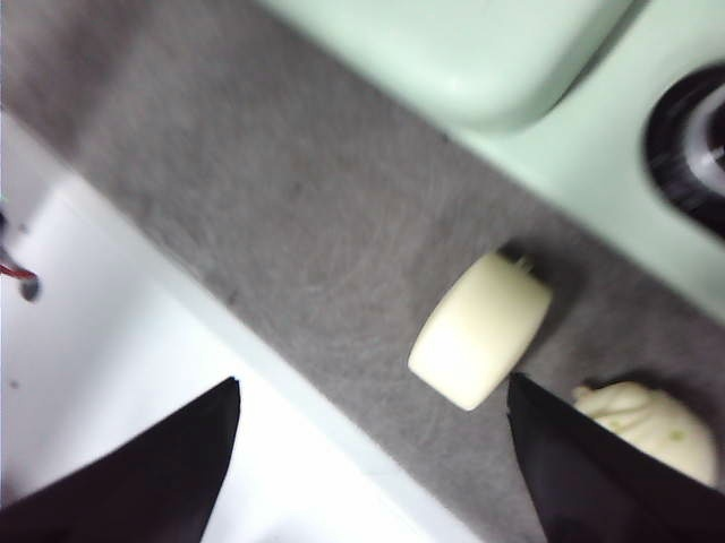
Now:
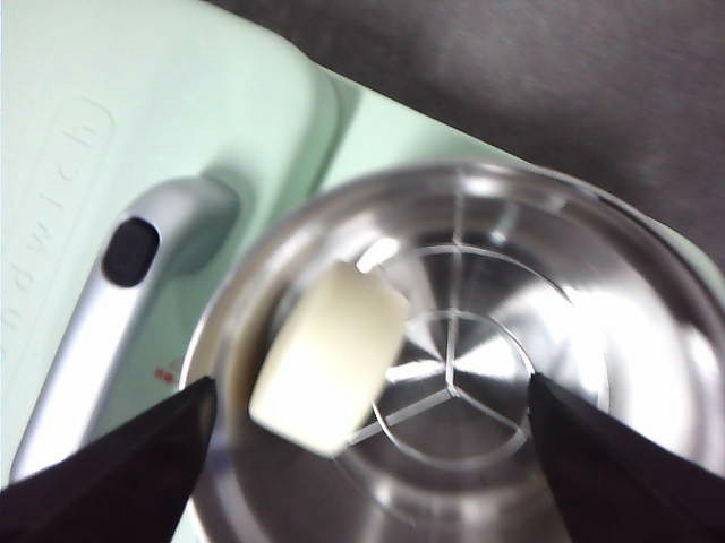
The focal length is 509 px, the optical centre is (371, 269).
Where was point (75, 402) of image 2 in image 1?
out of view
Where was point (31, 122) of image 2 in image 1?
out of view
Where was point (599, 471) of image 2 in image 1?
on the gripper
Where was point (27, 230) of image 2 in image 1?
out of view
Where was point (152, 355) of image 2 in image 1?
out of view
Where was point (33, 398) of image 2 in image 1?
out of view
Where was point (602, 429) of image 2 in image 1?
on the gripper
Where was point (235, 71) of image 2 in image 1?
out of view
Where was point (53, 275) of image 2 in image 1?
out of view
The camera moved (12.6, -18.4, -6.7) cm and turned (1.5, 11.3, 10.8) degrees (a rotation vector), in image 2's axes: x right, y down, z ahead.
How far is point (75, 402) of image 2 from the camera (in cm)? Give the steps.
In image 1: out of view, so can't triangulate
Depth by eye: about 17.0 cm
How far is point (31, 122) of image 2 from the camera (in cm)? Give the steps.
In image 1: out of view, so can't triangulate
Depth by eye: about 20.5 cm
